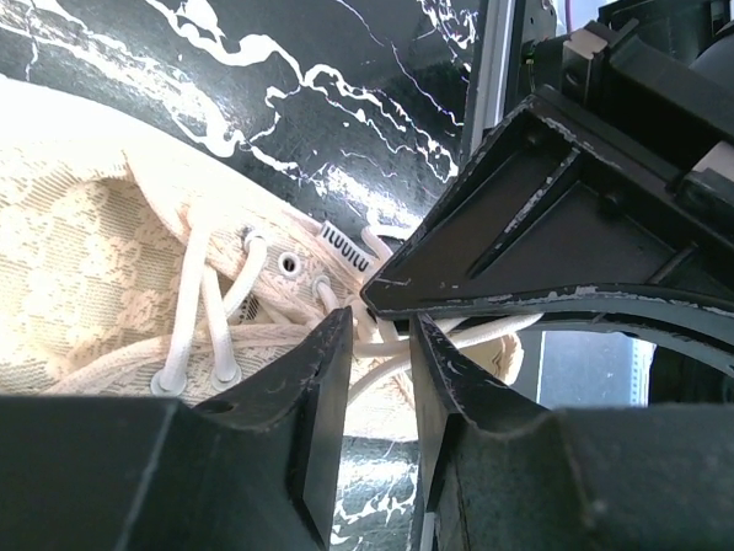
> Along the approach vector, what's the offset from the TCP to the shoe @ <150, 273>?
It's 0.3 inches.
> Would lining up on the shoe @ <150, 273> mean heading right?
No.
